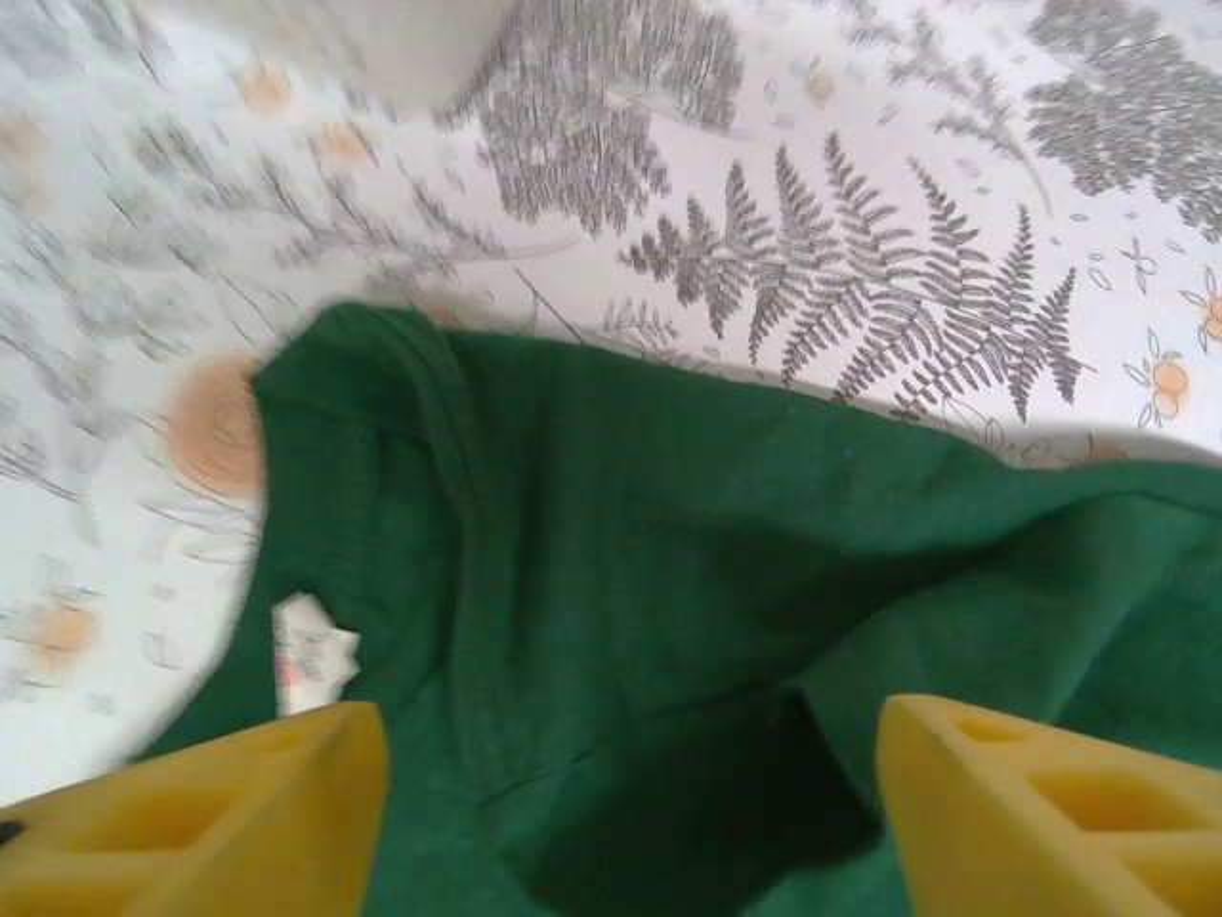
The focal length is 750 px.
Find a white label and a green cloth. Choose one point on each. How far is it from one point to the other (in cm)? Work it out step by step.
White label: pixel (316, 663), depth ~ 19.1 cm
Green cloth: pixel (642, 591), depth ~ 19.8 cm
Gap across the image ~ 8.6 cm
Depth gap = 19.8 - 19.1 = 0.7 cm
Straight-line distance = sqrt(gap across the image**2 + depth gap**2) = sqrt(8.6**2 + 0.7**2) = 8.6 cm
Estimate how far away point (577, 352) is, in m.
0.212
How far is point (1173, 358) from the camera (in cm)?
25.5
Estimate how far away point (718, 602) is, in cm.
20.3
